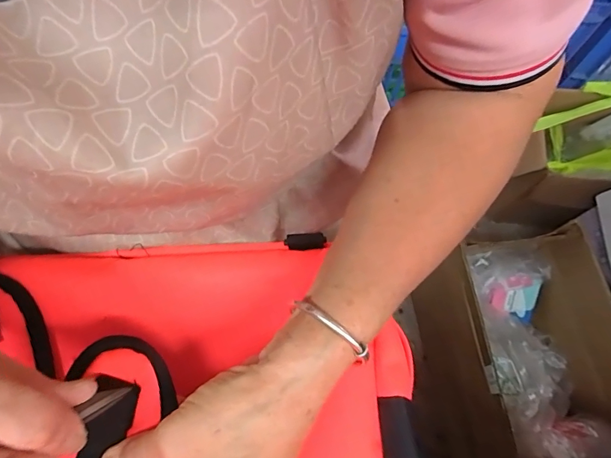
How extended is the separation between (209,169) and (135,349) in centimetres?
12.2

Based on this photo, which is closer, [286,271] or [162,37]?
[162,37]

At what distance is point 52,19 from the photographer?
0.141 m

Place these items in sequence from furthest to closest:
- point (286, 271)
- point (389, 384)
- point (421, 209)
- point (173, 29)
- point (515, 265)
point (515, 265)
point (286, 271)
point (389, 384)
point (421, 209)
point (173, 29)

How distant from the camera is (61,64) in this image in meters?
0.142

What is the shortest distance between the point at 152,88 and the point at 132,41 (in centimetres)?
1.7

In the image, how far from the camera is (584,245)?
79.0 centimetres

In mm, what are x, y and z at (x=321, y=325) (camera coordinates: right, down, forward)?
(7, 48, 201)

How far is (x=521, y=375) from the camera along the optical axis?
2.454 ft

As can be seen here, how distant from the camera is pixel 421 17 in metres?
0.201

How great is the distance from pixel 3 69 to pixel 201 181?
0.244 ft

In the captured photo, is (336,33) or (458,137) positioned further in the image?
(458,137)

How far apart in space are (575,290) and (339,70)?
0.813 meters

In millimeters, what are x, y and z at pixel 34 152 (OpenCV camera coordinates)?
(-91, -25, 130)

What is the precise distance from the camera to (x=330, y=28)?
173 mm

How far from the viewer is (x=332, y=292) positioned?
211 millimetres

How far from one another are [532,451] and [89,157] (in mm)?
801

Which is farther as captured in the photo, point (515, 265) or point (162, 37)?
point (515, 265)

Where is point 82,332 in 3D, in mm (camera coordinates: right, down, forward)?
(-147, 68, 254)

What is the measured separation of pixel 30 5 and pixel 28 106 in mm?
41

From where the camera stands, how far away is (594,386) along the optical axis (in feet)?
2.632

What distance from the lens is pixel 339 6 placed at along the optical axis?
0.165m

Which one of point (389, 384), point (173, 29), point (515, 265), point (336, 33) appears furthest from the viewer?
point (515, 265)
